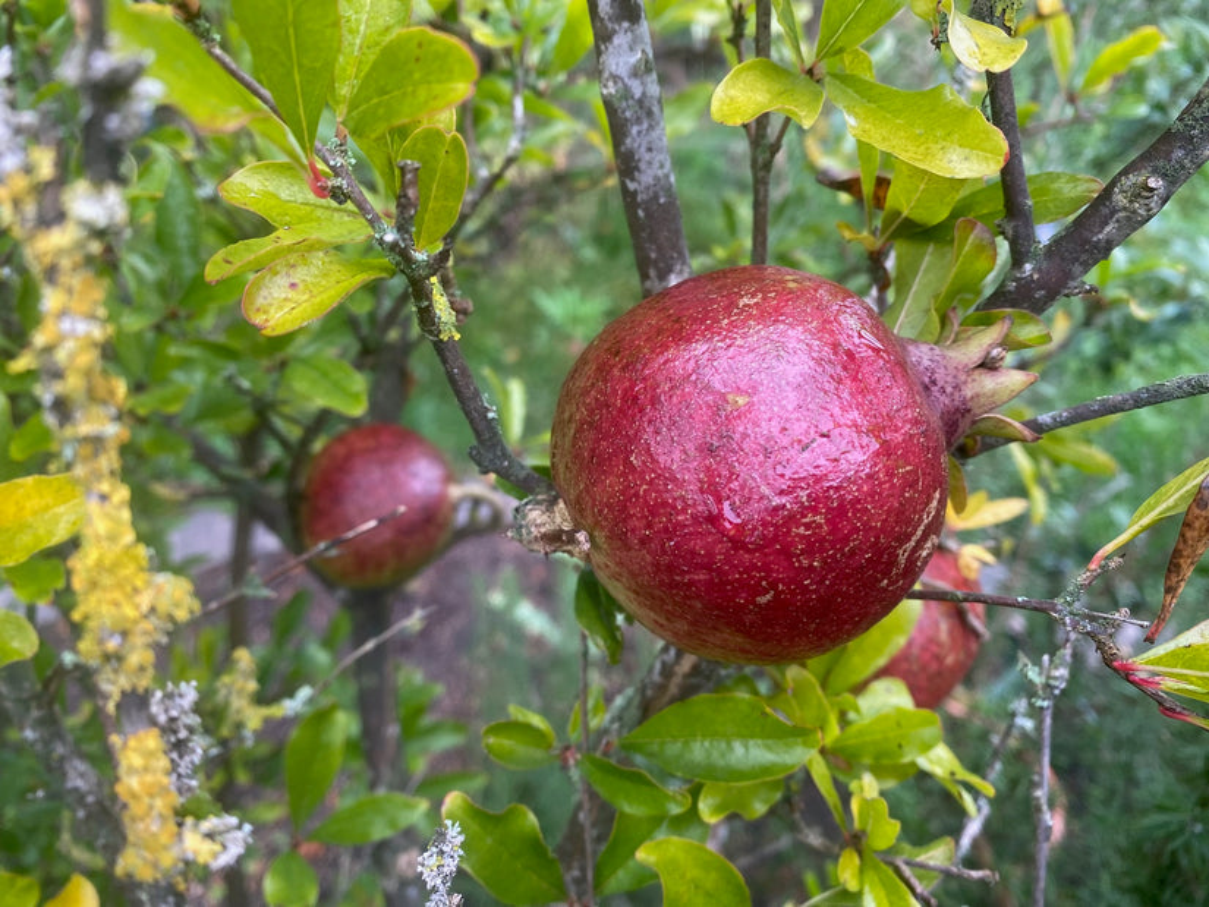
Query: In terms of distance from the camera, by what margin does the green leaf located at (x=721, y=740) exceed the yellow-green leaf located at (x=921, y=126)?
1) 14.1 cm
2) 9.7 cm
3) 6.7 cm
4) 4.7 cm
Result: 4
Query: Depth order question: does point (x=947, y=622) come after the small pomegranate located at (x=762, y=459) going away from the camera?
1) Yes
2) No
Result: 1
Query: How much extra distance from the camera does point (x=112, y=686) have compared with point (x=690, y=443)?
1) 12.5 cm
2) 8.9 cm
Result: 2
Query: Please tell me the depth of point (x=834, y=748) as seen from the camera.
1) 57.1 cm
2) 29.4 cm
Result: 2
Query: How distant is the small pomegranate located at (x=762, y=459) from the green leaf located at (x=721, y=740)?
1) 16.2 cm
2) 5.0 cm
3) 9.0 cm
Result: 3
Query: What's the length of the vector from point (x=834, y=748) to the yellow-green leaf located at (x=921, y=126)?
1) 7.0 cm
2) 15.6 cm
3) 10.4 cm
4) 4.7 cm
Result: 2
